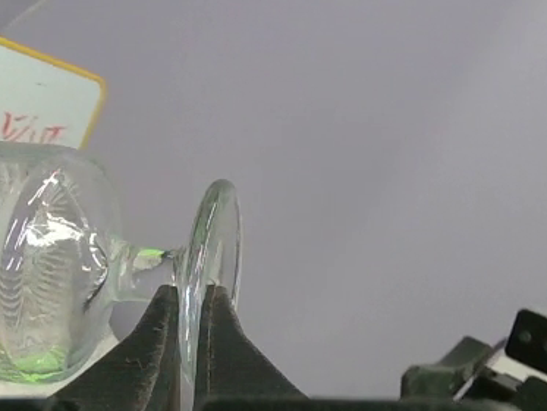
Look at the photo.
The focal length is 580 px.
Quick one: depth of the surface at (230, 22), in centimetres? 78.6
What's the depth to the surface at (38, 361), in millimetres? 138
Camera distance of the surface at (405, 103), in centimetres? 76.3
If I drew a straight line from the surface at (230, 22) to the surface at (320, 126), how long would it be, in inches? 7.3
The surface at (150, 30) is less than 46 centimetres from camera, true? Nope
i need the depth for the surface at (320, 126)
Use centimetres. 79.3
